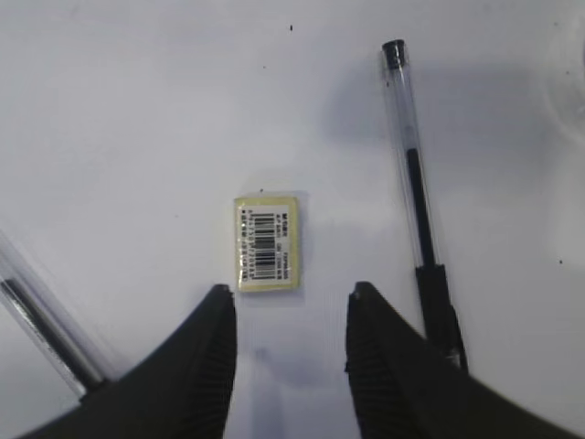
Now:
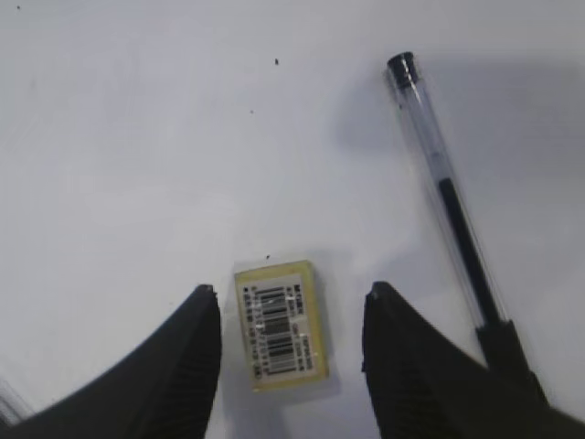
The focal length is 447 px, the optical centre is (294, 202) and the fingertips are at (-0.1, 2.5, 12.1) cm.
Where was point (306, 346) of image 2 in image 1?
[285, 261]
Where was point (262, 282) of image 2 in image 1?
[257, 208]
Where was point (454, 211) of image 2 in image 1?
[415, 175]
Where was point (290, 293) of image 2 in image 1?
[278, 219]
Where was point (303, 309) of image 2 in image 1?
[286, 233]
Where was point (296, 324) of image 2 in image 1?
[280, 243]
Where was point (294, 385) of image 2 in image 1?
[272, 289]
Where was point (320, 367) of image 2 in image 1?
[293, 278]
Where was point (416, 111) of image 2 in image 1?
[399, 90]
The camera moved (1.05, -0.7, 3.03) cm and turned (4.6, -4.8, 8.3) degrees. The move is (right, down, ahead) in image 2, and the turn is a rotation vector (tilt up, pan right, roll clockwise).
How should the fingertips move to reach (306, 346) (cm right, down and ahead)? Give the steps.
Same point in image 1: (285, 261)
Lens distortion: small
With the camera's turn undone = (285, 261) rotated by (-4.6, 4.8, -8.3) degrees = (334, 296)
Shift in y = 296 - 346 = -50 px
Pixels from centre = 296 - 202 = 94 px
Depth = (focal length * move down - pixels from centre * move ahead) / shift = (447 * (-0.7) - 94 * 3.03) / (-50) = (-312.9 - 284.82) / (-50) = -597.72 / (-50) = 12.0 cm
Right of the camera = (x - centre x) * depth / focal length = (306 - 294) * 12.0 / 447 = 0.3 cm
Down from the camera = (y - centre y) * depth / focal length = (346 - 202) * 12.0 / 447 = 3.9 cm
From the fingertips = (right, down, depth) - fingertips = (0.3, 3.9, 12.0) - (-0.1, 2.5, 12.1) = (0.4, 1.4, -0.1) cm
If I closed now, would that point be between the fingertips? maybe
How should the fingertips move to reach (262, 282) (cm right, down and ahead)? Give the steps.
Same point in image 1: (257, 208)
Lens distortion: small
With the camera's turn undone = (257, 208) rotated by (-4.6, 4.8, -8.3) degrees = (298, 246)
Shift in x = 298 - 262 = 36 px
Pixels from centre = 298 - 294 = 4 px
Depth = (focal length * move right - pixels from centre * move ahead) / shift = (447 * 1.05 - 4 * 3.03) / 36 = (469.35 - 12.12) / 36 = 457.23 / 36 = 12.7 cm
Right of the camera = (x - centre x) * depth / focal length = (262 - 294) * 12.7 / 447 = -0.9 cm
Down from the camera = (y - centre y) * depth / focal length = (282 - 202) * 12.7 / 447 = 2.3 cm
From the fingertips = (right, down, depth) - fingertips = (-0.9, 2.3, 12.7) - (-0.1, 2.5, 12.1) = (-0.8, -0.2, 0.6) cm
If I closed now, would that point be between the fingertips? maybe
